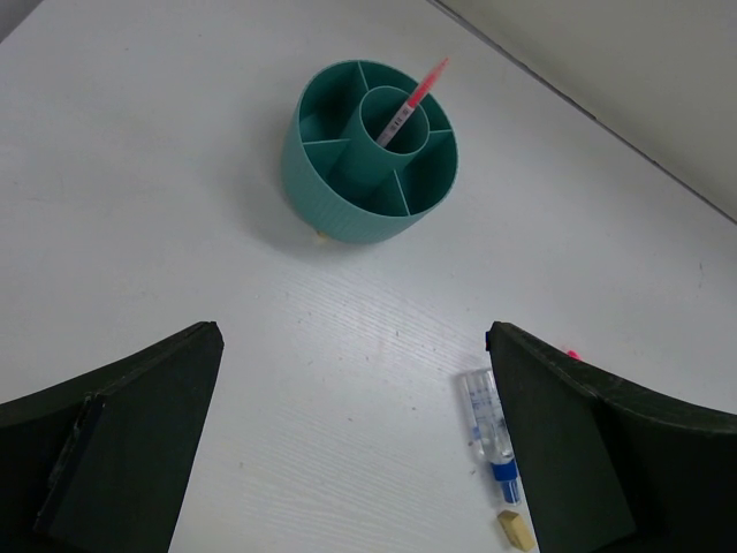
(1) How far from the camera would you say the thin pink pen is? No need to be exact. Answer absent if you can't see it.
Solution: approximately 37 centimeters
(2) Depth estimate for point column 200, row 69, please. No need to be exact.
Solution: approximately 43 centimeters
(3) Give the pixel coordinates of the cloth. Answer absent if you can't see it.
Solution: absent
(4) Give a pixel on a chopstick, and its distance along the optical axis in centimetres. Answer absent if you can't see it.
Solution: absent
